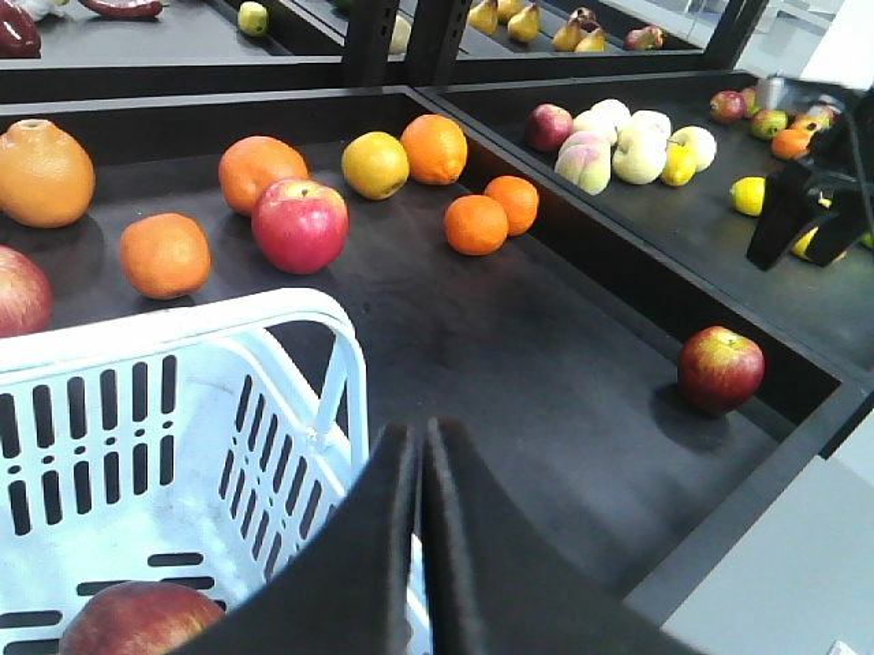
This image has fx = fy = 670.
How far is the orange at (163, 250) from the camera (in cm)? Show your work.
Real size: about 7.3 cm
Edge pixels: (155, 214), (175, 296)
Size in pixels = sqrt((175 - 155)^2 + (296 - 214)^2) = 84 px
Distance = focal length * real size / size in pixels = 670 * 7.3 / 84 = 58.2 cm
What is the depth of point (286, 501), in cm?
39.0
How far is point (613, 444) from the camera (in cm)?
61.3
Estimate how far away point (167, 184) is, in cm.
77.1
